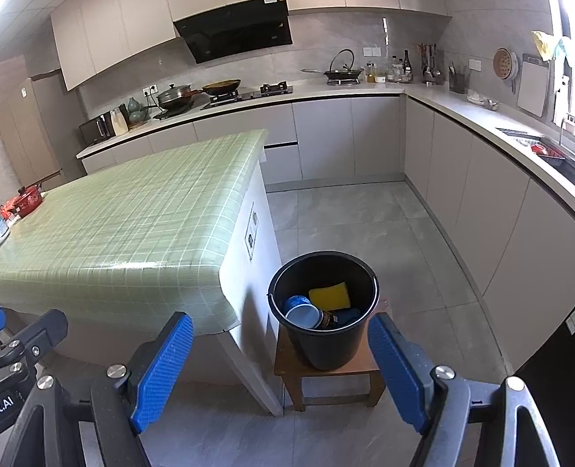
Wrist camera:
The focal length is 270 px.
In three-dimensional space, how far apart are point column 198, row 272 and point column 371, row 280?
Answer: Somewhere around 35.7 cm.
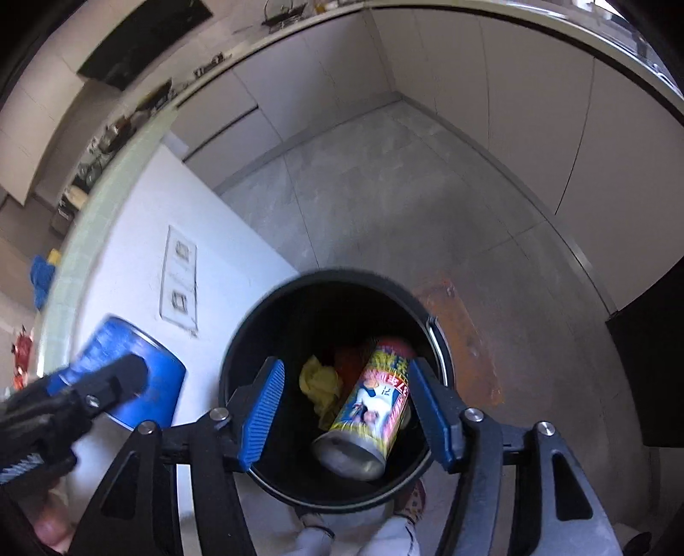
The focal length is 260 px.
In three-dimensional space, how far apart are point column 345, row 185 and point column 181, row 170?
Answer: Somewhere around 85.9 cm.
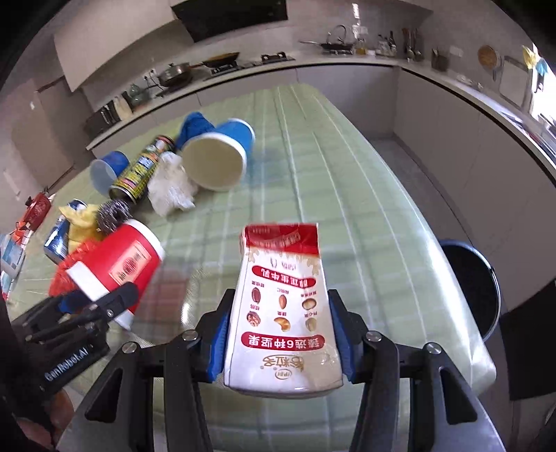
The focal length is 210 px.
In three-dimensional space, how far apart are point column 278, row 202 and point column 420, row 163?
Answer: Somewhere around 166.0 cm.
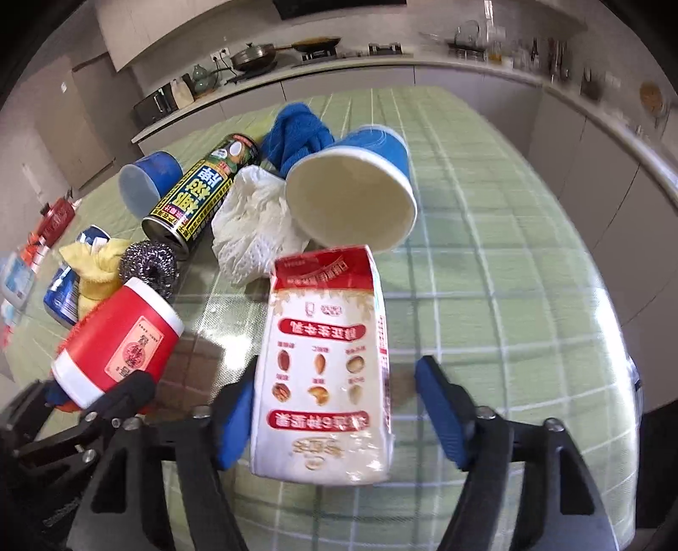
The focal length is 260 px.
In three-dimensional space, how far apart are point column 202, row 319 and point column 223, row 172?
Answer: Somewhere around 12.7 cm.
